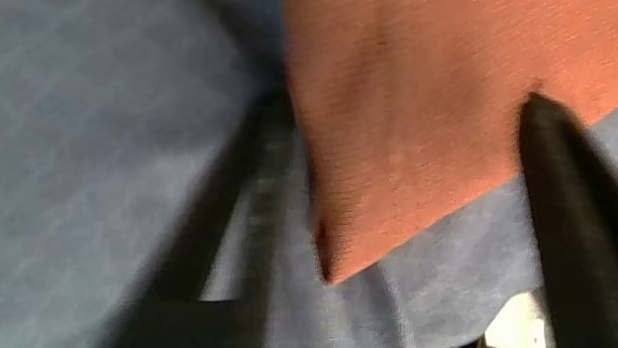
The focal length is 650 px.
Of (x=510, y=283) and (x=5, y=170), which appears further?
(x=510, y=283)

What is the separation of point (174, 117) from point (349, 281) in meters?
0.059

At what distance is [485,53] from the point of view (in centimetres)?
13.9

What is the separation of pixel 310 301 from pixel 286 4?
71 millimetres

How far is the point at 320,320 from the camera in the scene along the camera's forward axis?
0.156 metres

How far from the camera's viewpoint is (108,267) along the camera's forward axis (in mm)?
132

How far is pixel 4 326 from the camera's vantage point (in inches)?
4.99

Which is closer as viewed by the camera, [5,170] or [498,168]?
[5,170]

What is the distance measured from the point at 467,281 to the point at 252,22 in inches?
3.92

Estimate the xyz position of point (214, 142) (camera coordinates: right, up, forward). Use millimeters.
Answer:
(-19, 6, 131)

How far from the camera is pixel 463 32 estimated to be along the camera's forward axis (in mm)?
134

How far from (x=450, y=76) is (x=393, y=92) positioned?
16mm

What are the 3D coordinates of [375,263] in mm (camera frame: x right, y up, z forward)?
(16, -21, 152)

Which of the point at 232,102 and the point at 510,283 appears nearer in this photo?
the point at 232,102

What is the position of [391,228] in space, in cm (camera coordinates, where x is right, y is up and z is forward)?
(1.8, -1.2, 14.2)

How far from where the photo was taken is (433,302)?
174 mm

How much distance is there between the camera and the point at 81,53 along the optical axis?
0.112 m

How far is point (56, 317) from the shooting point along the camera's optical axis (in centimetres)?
13.1

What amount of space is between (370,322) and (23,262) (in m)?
0.080

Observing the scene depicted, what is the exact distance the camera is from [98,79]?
11.6 cm
